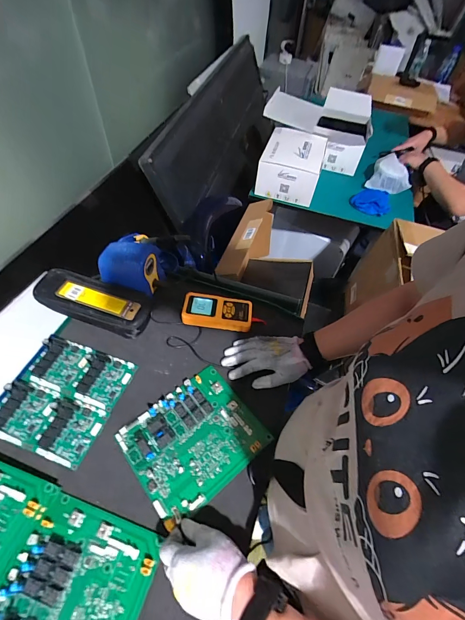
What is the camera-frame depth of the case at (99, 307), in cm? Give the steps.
Edge pixels: (37, 282), (148, 323)
Actual span parallel to the image plane ~ 24.1 cm
Apparent span = sqrt((148 - 37)**2 + (323 - 282)**2) = 118 px
Focal length ~ 300 px
Distance from the camera = focal length * actual span / apparent span = 300 * 24.1 / 118 = 61.3 cm
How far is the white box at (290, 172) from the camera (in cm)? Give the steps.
Edge pixels: (297, 130), (279, 201)
Actual span parallel to the image plane ~ 26.0 cm
Apparent span = sqrt((297 - 279)**2 + (201 - 130)**2) = 73 px
Distance from the camera = focal length * actual span / apparent span = 300 * 26.0 / 73 = 106.8 cm
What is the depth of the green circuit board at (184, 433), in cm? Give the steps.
Edge pixels: (142, 487), (247, 407)
Actual span parallel to the image plane ~ 21.5 cm
Apparent span = sqrt((247 - 142)**2 + (487 - 407)**2) = 132 px
Distance from the camera = focal length * actual span / apparent span = 300 * 21.5 / 132 = 48.9 cm
